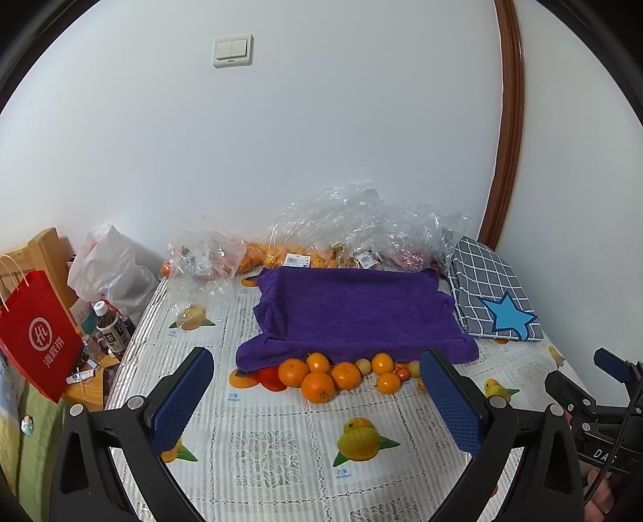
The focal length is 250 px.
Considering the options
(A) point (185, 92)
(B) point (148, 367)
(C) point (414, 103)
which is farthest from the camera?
(C) point (414, 103)

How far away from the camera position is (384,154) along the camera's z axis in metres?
0.56

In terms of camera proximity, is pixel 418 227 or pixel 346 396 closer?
pixel 346 396

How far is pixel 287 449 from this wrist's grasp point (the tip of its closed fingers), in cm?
20.0

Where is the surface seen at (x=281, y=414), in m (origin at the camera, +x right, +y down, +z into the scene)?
(-0.045, 0.175, 0.281)

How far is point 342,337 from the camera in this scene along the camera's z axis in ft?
1.31

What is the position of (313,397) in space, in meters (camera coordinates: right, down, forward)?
(-0.005, 0.149, 0.285)

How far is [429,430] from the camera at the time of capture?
0.850 feet

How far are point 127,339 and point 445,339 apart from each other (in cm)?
64.7

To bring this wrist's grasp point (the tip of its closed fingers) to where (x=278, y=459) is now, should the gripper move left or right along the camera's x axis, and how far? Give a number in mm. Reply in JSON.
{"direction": "left", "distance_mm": 44}

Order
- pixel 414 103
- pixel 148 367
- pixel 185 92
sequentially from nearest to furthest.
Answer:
pixel 148 367 → pixel 185 92 → pixel 414 103

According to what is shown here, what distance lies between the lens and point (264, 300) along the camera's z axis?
409mm

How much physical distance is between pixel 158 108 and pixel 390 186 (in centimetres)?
64.0

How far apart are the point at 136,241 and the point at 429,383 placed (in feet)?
2.50

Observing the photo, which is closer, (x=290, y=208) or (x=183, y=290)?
(x=183, y=290)

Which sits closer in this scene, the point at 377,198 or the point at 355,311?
the point at 355,311

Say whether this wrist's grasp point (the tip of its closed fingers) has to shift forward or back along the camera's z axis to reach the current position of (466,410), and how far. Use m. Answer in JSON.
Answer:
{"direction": "back", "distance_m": 0.067}

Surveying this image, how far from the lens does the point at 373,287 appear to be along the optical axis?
519 millimetres

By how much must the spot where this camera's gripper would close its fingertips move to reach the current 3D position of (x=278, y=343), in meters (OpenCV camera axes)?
(-0.055, 0.058, 0.209)

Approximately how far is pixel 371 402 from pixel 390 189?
52.4 centimetres

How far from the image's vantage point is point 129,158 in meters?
0.45

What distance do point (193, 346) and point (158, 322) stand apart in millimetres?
103

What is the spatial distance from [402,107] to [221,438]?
29.73 inches

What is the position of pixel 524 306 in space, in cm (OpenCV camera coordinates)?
(50.7, 6.8, 44.3)

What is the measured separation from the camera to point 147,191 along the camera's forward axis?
0.51 meters

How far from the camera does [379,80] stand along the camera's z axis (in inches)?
17.56

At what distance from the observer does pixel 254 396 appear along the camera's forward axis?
0.30m
